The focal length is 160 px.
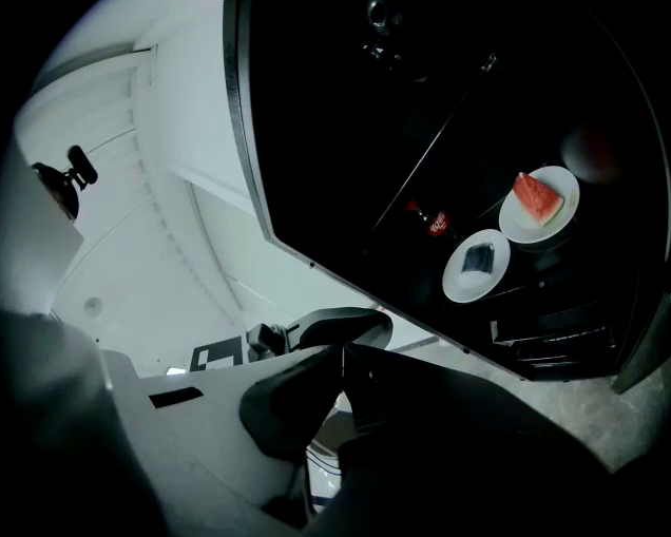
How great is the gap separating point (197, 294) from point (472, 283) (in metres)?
3.369

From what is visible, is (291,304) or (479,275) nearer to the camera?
(479,275)

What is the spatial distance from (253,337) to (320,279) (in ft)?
3.654

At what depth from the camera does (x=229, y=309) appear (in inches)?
127.27

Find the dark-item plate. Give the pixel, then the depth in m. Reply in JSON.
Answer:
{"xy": [478, 263], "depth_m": 0.207}

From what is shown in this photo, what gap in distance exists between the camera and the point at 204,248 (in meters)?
1.766

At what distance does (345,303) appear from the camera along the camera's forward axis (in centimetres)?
135.8

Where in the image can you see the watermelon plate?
(539, 203)

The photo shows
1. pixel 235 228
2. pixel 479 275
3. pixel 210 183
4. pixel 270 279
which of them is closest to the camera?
pixel 479 275

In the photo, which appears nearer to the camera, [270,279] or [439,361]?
[439,361]

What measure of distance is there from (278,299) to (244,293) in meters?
0.990

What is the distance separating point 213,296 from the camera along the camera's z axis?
2.607 meters

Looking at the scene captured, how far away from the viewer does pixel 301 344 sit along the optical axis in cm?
14.9

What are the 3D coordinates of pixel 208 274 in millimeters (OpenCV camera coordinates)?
(-2010, 98, 2163)

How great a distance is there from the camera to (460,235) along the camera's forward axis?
11.05 inches

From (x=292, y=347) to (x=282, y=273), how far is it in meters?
1.350

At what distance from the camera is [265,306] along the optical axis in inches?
96.08

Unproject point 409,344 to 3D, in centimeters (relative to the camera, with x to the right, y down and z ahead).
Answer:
(59.7, 61.6, 114.3)

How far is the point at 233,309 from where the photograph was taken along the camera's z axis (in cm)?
334.0
